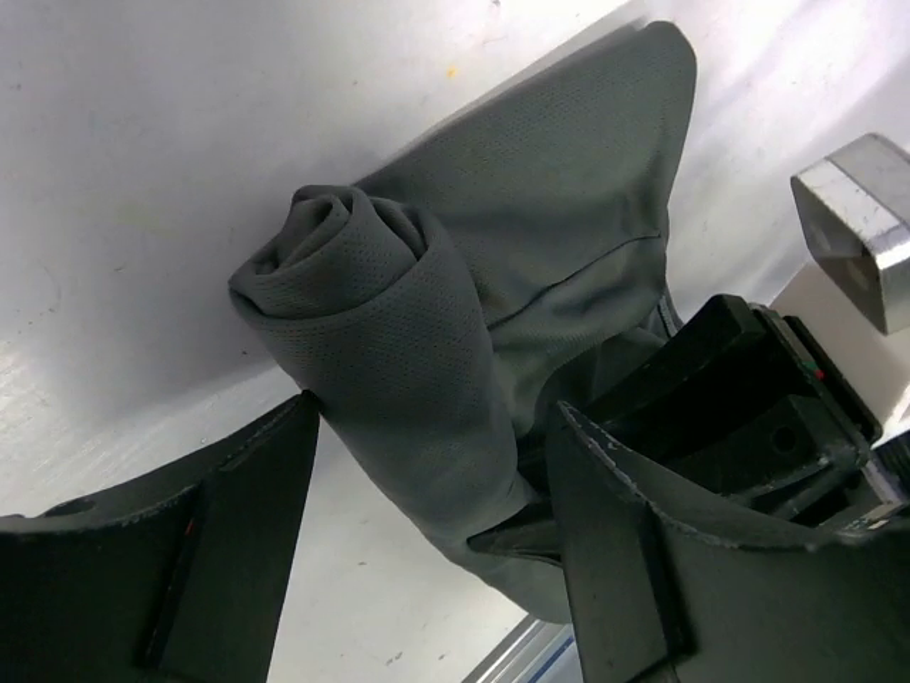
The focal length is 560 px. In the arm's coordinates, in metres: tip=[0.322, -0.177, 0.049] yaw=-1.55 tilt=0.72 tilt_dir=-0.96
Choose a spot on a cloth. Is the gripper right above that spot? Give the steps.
Cloth: pixel (457, 292)
Spot straight below the gripper: (430, 411)
Gap right in the image ≈ 0.010 m
Gap up in the image ≈ 0.032 m
Image right, in the arm's axes = (cos(yaw), sin(yaw)) = (cos(-1.55), sin(-1.55)) = (0.021, -1.000)
Image up, in the arm's axes = (-sin(yaw), cos(yaw)) = (1.000, 0.021)
Move = gap right * image right + gap up * image up = 0.010 * (0.021, -1.000) + 0.032 * (1.000, 0.021) = (0.032, -0.009) m
New position = tip + move = (0.322, -0.177) + (0.032, -0.009) = (0.354, -0.186) m
Distance to move = sqrt(0.032^2 + (-0.009)^2) = 0.033 m
Lined up (within 0.02 m)? 0.033 >= 0.02, so no
